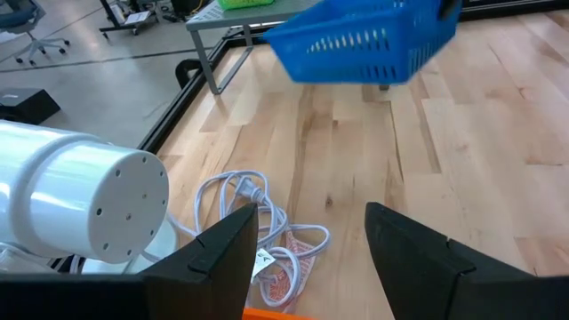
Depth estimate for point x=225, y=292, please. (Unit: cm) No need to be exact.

Its depth is about 7 centimetres.

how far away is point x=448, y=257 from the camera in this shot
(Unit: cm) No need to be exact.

Close to 6 centimetres.

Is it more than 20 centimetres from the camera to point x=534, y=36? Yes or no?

Yes.

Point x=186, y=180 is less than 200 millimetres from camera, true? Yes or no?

No.

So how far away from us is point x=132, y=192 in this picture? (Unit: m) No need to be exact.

That's 0.23 metres.

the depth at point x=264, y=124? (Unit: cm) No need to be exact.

About 46 centimetres.

